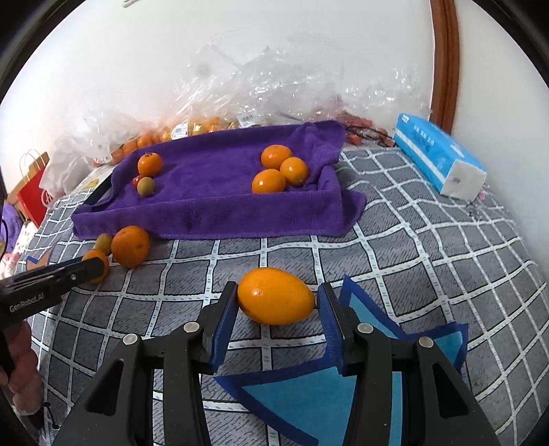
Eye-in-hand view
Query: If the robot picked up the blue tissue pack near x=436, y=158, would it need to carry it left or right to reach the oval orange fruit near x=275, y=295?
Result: left
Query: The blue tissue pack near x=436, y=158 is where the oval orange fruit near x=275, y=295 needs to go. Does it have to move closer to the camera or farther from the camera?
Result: farther
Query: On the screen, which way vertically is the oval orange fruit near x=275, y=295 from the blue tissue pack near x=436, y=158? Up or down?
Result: down
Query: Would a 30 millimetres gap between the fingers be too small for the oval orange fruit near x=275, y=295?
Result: Yes.
